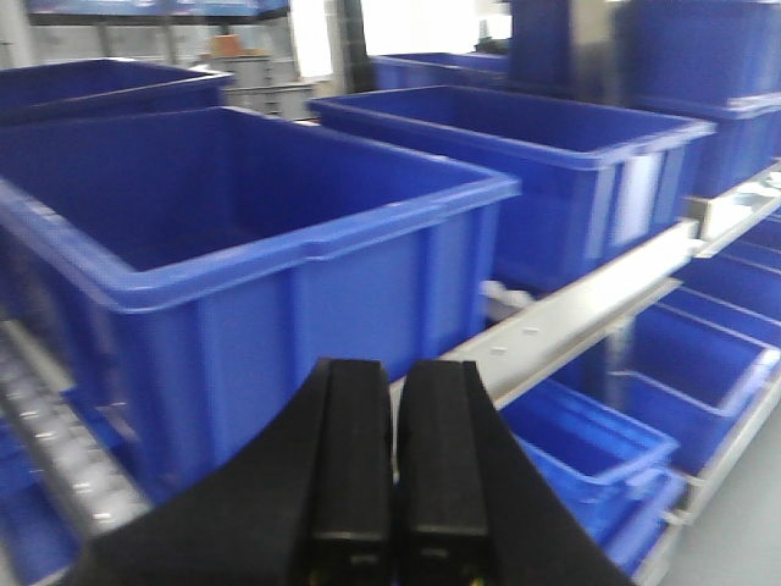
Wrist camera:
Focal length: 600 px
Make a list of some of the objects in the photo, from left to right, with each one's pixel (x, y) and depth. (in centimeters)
blue plastic bin: [194, 269], 34.2 cm
metal shelf rack: [516, 354], 63.8 cm
blue plastic bin: [598, 460], 102.4 cm
blue plastic bin: [599, 181], 67.9 cm
blue plastic bin: [627, 546], 87.3 cm
blue plastic bin: [682, 53], 100.3 cm
blue plastic bin: [688, 379], 143.0 cm
blue plastic bin: [743, 143], 105.3 cm
blue plastic bin: [743, 283], 174.4 cm
blue plastic bin: [745, 321], 148.0 cm
blue plastic bin: [749, 252], 187.7 cm

